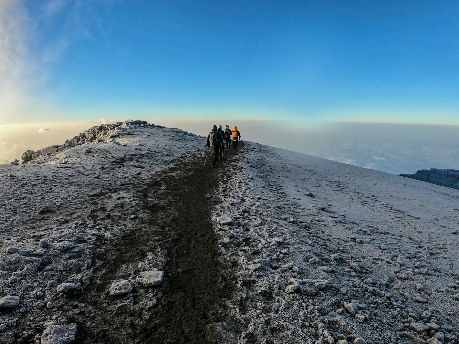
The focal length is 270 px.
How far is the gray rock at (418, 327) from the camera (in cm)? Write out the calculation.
Edges: (411, 322), (426, 331)
Real size ≈ 28.0 cm
Size in the image = √((426 - 411)² + (331 - 322)²) = 17 px
Depth = focal length × real size / size in the image = 270 × 28.0 / 17 = 444.7 cm
